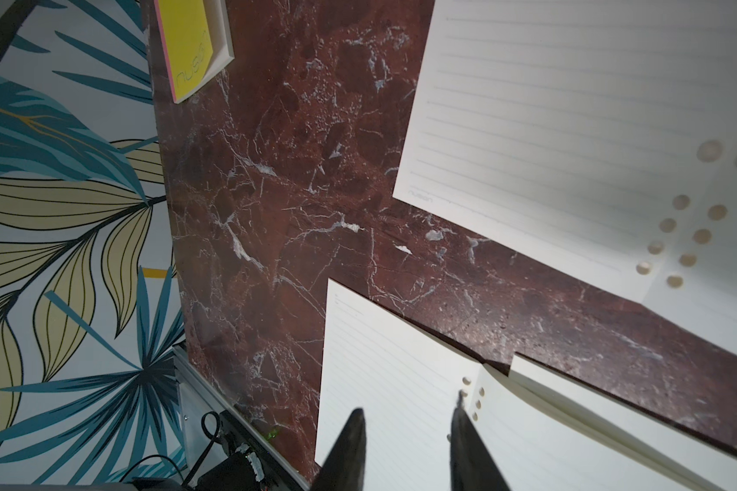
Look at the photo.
(1) What planar move lines the claw up with the yellow notebook cover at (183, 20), no forward motion?
Options: 24.9 cm to the right and 16.1 cm down | 24.9 cm to the right and 16.1 cm up | 24.9 cm to the left and 16.1 cm up | 24.9 cm to the left and 16.1 cm down
Solution: 24.9 cm to the left and 16.1 cm up
(2) if the hand moves 20 cm straight ahead, does it still fall short of the page at (391, 371)
Options: No | Yes
Solution: No
(3) Left/right offset of the page at (391, 371) with respect to the end effector?
Solution: 1.3 cm to the left
(4) How far ahead along the tool axis is the yellow notebook cover from the TCP?
Options: 16.5 cm | 8.3 cm | 33.1 cm | 4.1 cm
Solution: 33.1 cm
